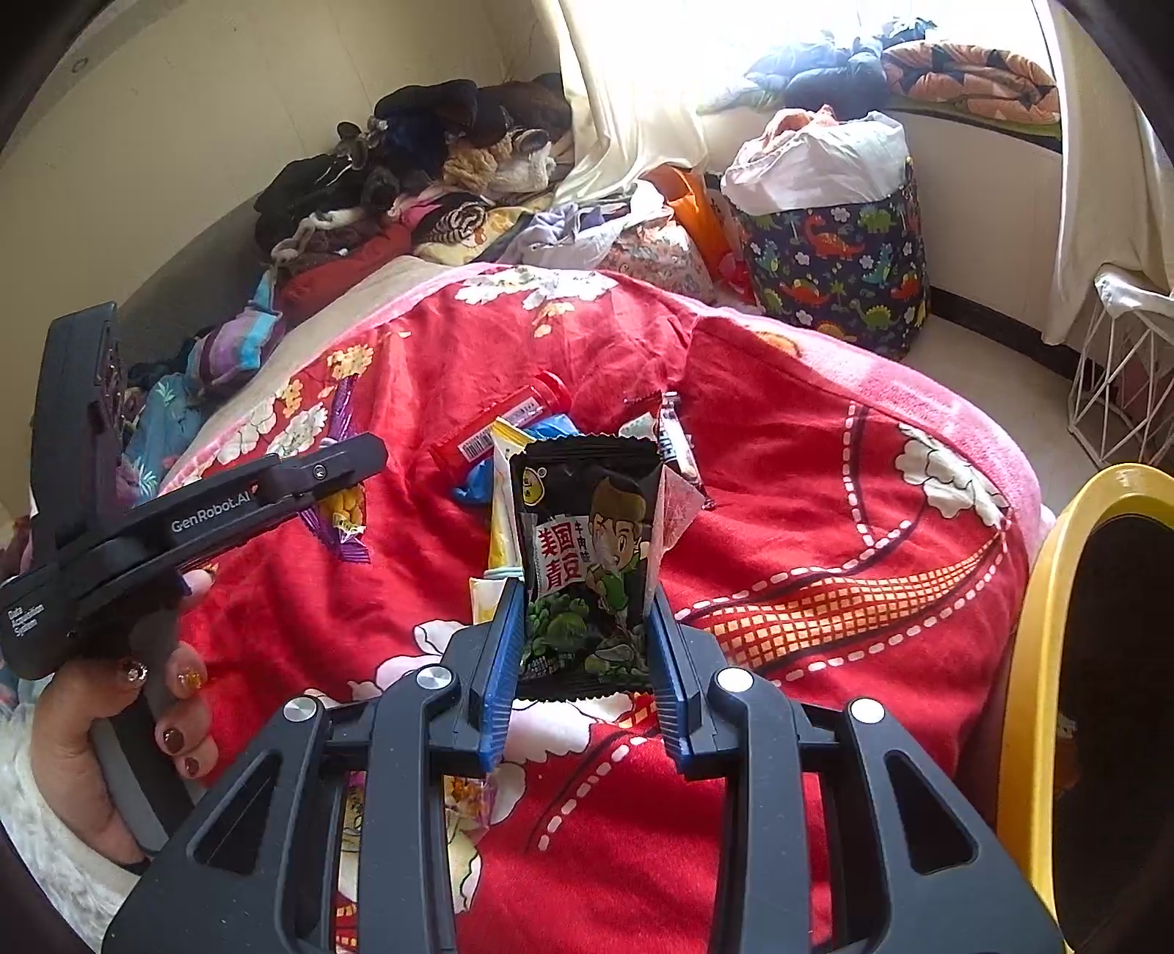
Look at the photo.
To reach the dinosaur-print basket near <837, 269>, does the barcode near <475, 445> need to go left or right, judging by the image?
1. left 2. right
2
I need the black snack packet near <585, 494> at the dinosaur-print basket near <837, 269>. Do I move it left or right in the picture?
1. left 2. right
2
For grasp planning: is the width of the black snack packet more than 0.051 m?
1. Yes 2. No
2
